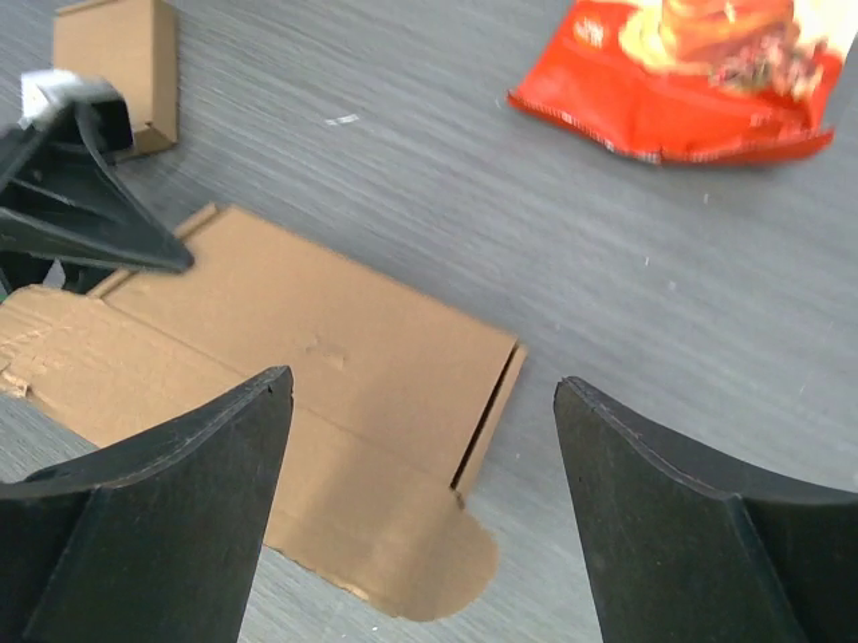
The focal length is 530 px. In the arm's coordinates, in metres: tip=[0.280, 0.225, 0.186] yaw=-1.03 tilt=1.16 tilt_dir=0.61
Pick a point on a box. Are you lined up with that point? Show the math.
Box: at (404, 381)
Spot straight below the gripper: (454, 415)
Gap right in the picture ~ -0.022 m
Gap up in the picture ~ 0.016 m
Picture right, in the arm's axes = (cos(yaw), sin(yaw)) = (cos(-1.03), sin(-1.03)) = (0.515, -0.857)
Picture up, in the arm's axes = (-sin(yaw), cos(yaw)) = (0.857, 0.515)
Move = gap right * picture right + gap up * picture up = -0.022 * (0.515, -0.857) + 0.016 * (0.857, 0.515) = (0.002, 0.027) m
Target = tip + move = (0.280, 0.225) + (0.002, 0.027) = (0.282, 0.252) m
Distance to move = sqrt(0.002**2 + 0.027**2) = 0.027 m
Lined up (within 0.02 m)? 0.027 >= 0.02, so no
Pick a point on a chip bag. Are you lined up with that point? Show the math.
Chip bag: at (675, 81)
Spot straight below the gripper: (454, 415)
Gap right in the picture ~ 0.138 m
Gap up in the picture ~ 0.222 m
Picture right, in the arm's axes = (cos(yaw), sin(yaw)) = (cos(-1.03), sin(-1.03)) = (0.515, -0.857)
Picture up, in the arm's axes = (-sin(yaw), cos(yaw)) = (0.857, 0.515)
Move = gap right * picture right + gap up * picture up = 0.138 * (0.515, -0.857) + 0.222 * (0.857, 0.515) = (0.261, -0.004) m
Target = tip + move = (0.280, 0.225) + (0.261, -0.004) = (0.541, 0.221) m
Distance to move = sqrt(0.261**2 + (-0.004)**2) = 0.261 m
Lined up (within 0.02 m)? 0.261 >= 0.02, so no
